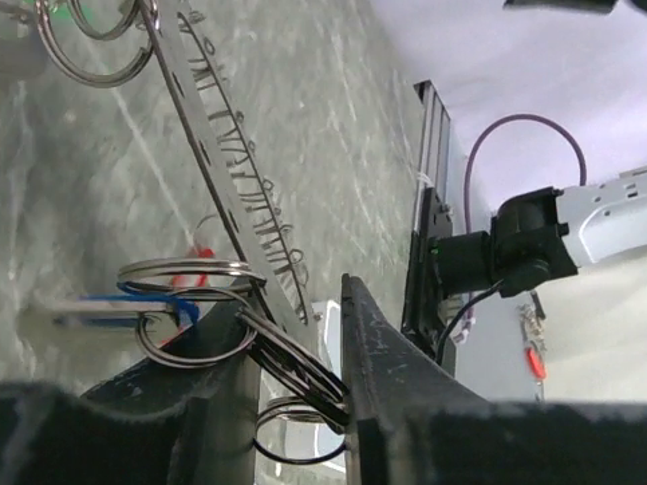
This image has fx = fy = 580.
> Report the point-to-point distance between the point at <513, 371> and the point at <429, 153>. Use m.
0.373
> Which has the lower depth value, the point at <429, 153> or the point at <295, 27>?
point at <295, 27>
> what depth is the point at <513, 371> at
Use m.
0.873
